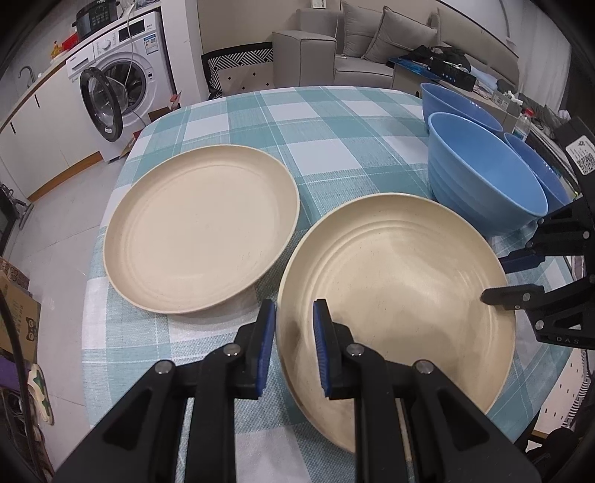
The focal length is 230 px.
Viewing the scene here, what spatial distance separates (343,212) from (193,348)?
0.497 feet

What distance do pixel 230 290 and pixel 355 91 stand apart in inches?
19.68

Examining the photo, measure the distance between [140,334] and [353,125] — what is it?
0.386m

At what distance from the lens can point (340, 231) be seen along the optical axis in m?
0.169

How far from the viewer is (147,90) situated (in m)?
0.813

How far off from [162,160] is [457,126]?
0.401 m

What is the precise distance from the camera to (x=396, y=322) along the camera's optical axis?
147mm

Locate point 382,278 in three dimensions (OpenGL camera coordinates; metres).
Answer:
(0.065, -0.024, -0.162)

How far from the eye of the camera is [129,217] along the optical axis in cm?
19.5

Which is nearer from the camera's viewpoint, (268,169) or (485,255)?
(485,255)

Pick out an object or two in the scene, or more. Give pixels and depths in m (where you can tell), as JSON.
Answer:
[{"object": "table", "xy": [335, 123], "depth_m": 0.321}, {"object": "washing machine", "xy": [122, 78]}]

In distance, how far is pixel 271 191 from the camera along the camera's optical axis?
215mm

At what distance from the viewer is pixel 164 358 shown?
137mm

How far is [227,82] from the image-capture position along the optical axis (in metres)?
1.354

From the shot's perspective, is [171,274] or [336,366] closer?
[336,366]

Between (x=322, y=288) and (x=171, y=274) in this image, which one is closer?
(x=322, y=288)

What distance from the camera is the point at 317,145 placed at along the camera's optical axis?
28.0 centimetres

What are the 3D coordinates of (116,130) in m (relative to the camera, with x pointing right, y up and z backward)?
(-0.845, 0.548, -0.715)
